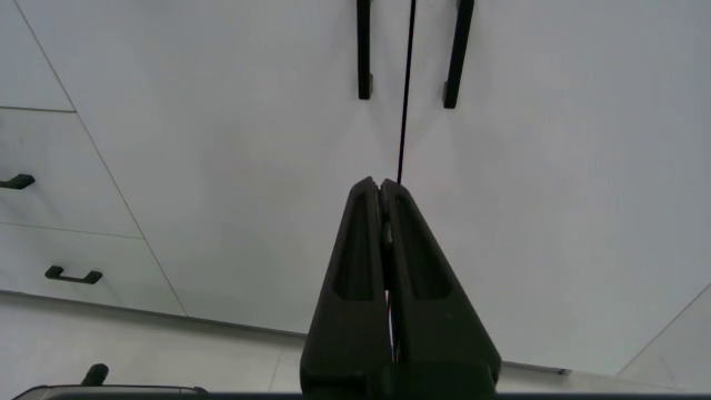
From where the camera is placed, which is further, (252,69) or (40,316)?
(40,316)

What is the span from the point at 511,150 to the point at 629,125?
3.99 inches

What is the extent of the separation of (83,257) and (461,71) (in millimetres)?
671

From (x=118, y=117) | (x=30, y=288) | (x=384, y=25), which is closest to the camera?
(x=384, y=25)

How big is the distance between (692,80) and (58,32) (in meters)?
0.58

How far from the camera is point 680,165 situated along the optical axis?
351 mm

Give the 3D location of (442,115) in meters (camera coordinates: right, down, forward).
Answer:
(0.084, -0.086, 0.353)

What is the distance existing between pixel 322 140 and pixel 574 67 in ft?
0.80

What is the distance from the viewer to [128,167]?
18.42 inches

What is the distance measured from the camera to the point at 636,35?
286 millimetres

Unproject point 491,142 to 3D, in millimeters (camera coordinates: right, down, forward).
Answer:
(135, -61, 364)

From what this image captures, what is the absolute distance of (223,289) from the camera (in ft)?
2.01

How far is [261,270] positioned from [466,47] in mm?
423

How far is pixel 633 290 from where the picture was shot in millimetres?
468

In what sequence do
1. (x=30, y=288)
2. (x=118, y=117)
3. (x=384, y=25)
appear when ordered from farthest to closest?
(x=30, y=288)
(x=118, y=117)
(x=384, y=25)

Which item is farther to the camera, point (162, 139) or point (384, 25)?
point (162, 139)

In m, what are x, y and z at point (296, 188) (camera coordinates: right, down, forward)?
(-0.073, -0.019, 0.447)

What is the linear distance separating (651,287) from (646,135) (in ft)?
0.77

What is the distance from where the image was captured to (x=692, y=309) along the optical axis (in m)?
0.47

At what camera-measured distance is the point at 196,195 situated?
1.575 ft

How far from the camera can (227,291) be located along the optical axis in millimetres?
616

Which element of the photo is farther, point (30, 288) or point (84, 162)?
point (30, 288)

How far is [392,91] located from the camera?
1.152ft
